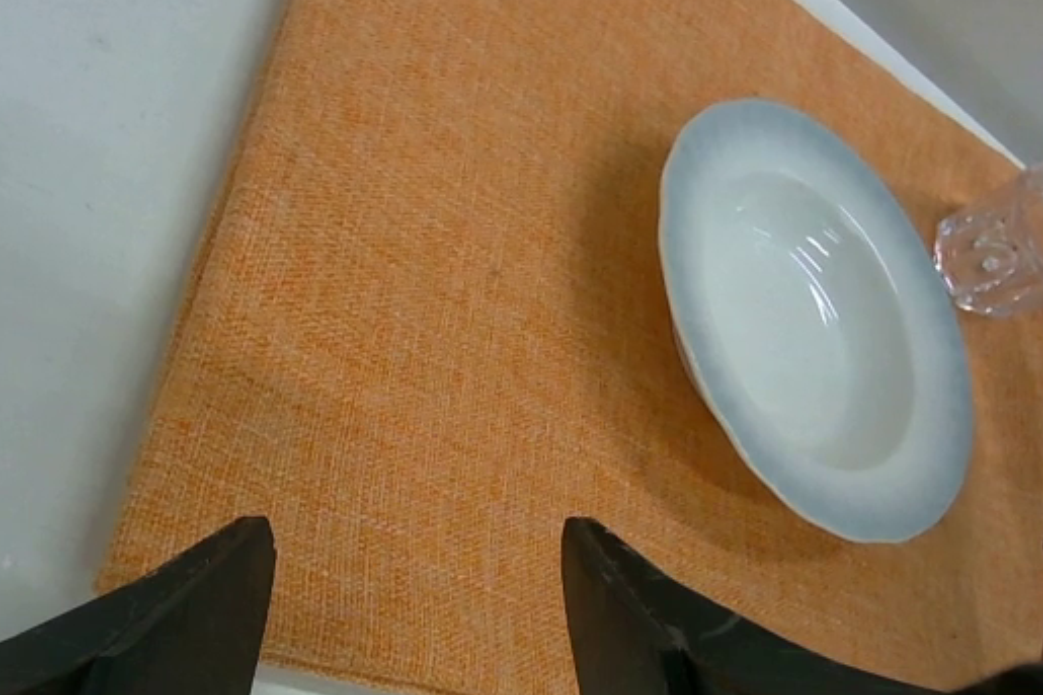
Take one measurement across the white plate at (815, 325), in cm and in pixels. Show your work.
Real span ≈ 18.0 cm
Edges: (701, 115), (925, 530)
Span in pixels = √((925 − 701)² + (530 − 115)²) = 472 px
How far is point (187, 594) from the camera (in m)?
0.10
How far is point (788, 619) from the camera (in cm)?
29.7
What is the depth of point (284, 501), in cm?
20.5
